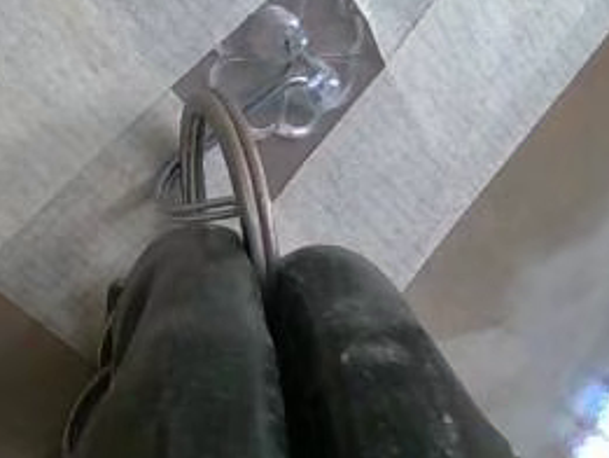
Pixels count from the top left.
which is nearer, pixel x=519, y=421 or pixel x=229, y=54 pixel x=229, y=54
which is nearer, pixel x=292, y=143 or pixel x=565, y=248 pixel x=292, y=143
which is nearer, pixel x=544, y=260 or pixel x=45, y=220 pixel x=45, y=220
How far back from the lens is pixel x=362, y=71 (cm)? 13.3 cm
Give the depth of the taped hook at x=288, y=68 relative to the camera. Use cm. 12.6 cm
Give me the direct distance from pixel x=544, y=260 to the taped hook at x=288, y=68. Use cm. 7.1 cm
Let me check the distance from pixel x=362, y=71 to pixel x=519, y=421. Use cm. 9.2 cm
